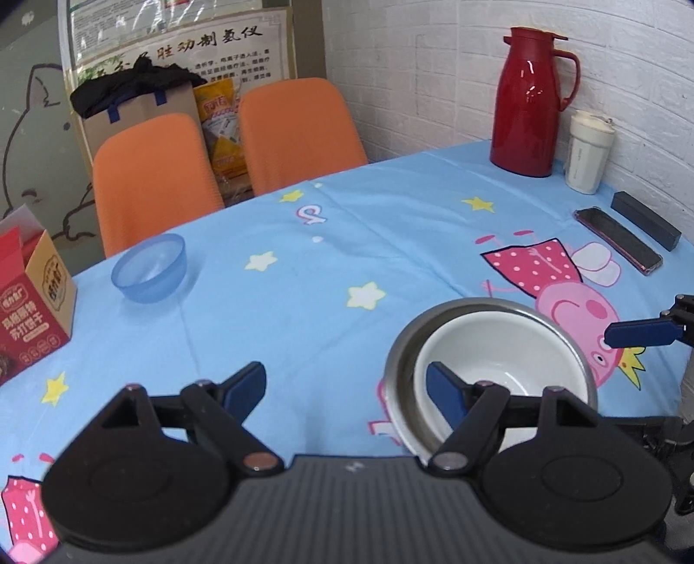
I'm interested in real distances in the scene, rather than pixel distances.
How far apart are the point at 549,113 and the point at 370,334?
51.2cm

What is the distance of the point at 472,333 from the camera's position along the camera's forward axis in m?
0.21

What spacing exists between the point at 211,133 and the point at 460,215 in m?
1.01

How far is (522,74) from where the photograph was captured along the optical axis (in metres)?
0.42

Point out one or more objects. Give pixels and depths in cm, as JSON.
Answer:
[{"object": "table", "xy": [303, 282], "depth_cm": 32.1}]

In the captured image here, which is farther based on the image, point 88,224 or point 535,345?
point 88,224

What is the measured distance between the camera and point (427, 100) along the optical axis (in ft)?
2.59

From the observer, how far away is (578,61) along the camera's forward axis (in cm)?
35.1

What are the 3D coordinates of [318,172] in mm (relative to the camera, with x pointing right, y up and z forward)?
(-122, 347, 916)

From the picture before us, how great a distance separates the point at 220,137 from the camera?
1.01m

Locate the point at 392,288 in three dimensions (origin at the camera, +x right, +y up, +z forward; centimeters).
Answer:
(3.2, 0.0, 30.6)

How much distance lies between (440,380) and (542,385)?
0.402ft

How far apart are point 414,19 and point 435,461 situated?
1.00m

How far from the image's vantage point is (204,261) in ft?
1.18

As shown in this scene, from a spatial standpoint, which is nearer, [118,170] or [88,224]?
[118,170]

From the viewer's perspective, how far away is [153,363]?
24.6 cm

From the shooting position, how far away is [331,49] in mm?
1050

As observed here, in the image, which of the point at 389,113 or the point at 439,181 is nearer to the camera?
the point at 439,181
